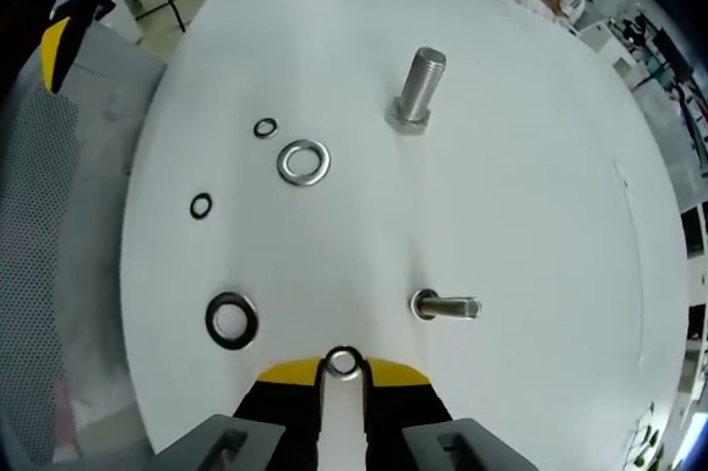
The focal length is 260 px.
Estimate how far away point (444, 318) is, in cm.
14.7
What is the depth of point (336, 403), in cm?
13.7
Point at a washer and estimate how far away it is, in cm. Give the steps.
Position in the image: (294, 179)
Edges: (277, 163), (330, 163)
Apparent size = 330 − 277 = 53 px
Physical size ≈ 3.6 cm
Distance = focal length × physical size / apparent size = 260 × 3.6 / 53 = 17.7 cm
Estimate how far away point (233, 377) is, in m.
0.140
